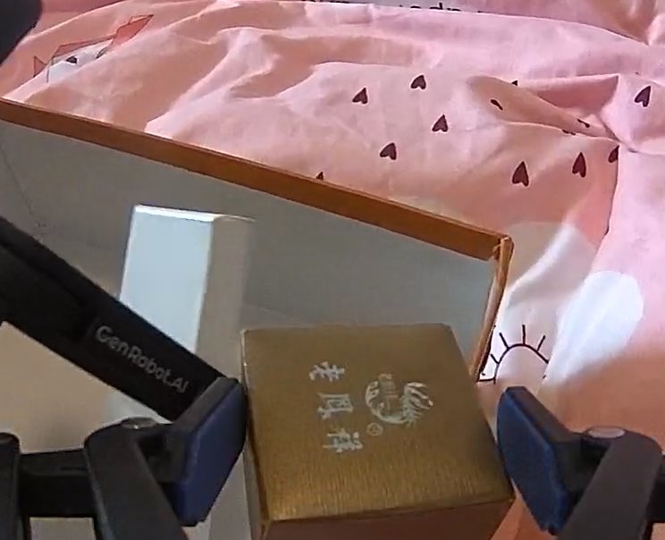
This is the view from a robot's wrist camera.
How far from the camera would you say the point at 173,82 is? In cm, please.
47.7 cm
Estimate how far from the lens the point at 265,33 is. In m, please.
0.487 m
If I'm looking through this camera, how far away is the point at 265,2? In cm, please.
50.3 cm
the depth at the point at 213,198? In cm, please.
29.8 cm
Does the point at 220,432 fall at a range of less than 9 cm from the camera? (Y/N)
N
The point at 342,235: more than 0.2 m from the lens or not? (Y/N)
Y
